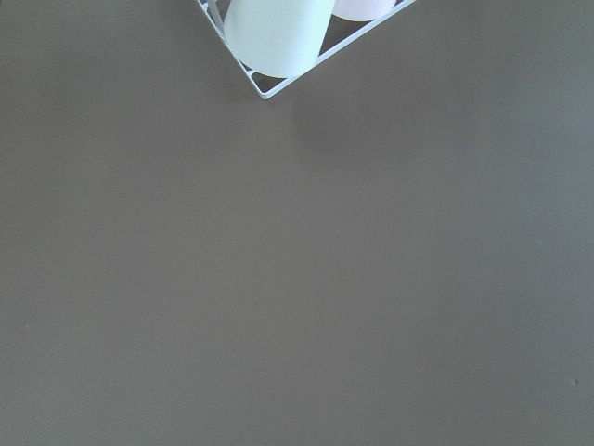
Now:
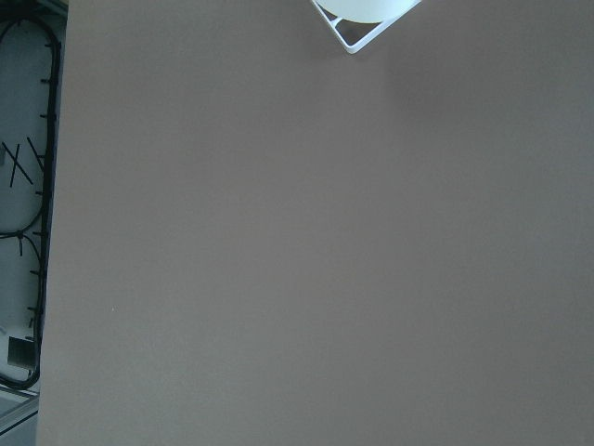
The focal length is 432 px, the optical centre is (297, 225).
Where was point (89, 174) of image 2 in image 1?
out of view
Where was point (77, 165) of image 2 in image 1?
out of view
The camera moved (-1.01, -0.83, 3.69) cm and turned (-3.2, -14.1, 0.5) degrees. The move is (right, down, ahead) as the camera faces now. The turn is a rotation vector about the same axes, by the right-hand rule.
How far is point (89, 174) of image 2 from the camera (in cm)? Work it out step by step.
In image 1: out of view, so can't triangulate
Depth by eye ≈ 43.3 cm
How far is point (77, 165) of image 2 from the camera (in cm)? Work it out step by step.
In image 1: out of view, so can't triangulate
Depth by eye ≈ 43.5 cm
